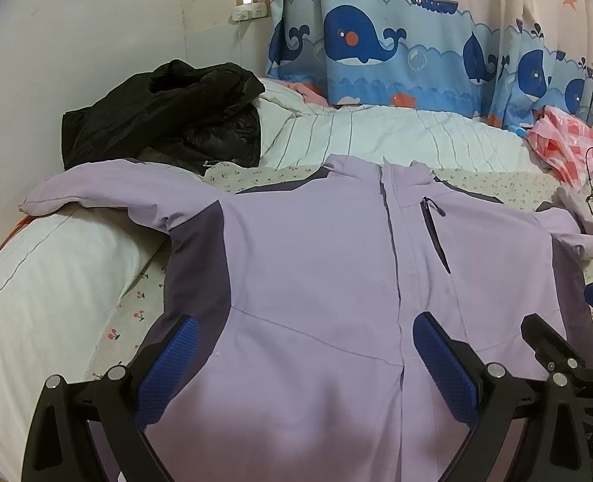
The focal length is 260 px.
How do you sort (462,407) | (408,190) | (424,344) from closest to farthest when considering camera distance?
(462,407) < (424,344) < (408,190)

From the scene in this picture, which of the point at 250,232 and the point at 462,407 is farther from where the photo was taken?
the point at 250,232

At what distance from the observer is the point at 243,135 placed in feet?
1.92

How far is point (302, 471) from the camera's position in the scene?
13.7 centimetres

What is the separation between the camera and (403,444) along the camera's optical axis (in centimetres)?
14.3

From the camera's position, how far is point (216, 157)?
555 mm

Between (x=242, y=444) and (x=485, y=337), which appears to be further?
(x=485, y=337)

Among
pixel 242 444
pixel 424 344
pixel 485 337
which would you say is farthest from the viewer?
pixel 485 337

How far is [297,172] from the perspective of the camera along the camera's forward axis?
1.806ft

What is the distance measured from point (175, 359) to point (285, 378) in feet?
0.43

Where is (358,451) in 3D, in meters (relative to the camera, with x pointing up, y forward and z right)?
(-0.156, 0.145, 0.045)

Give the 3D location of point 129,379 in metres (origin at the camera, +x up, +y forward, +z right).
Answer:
(-0.043, 0.062, -0.053)

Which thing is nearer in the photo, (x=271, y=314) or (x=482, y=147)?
(x=271, y=314)

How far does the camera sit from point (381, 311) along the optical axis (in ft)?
0.78

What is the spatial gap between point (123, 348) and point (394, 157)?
0.65 m

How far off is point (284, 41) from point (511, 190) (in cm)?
89.5

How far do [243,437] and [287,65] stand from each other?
1.08 m

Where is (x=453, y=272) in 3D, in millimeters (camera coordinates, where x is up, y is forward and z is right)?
(-37, 268, 184)

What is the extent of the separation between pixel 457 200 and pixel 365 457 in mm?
380

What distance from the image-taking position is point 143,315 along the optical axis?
270 mm

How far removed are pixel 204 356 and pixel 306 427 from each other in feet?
0.37

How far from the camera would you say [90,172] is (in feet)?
0.96

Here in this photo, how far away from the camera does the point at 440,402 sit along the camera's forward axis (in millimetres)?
163
